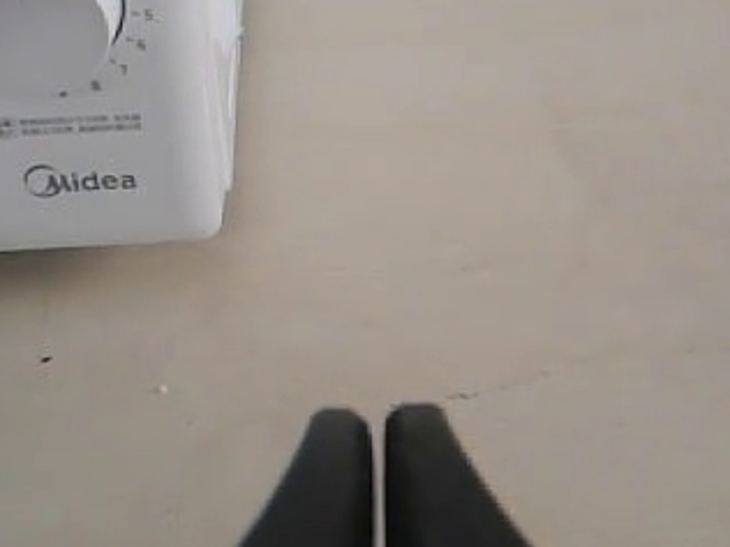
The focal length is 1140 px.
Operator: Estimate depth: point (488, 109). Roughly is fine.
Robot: 491 mm
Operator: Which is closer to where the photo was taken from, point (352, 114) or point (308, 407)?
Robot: point (308, 407)
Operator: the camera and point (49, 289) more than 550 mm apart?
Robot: no
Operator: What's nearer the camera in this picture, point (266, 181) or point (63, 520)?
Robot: point (63, 520)
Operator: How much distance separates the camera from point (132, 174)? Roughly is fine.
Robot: 372 mm
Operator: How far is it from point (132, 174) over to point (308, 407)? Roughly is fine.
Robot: 95 mm
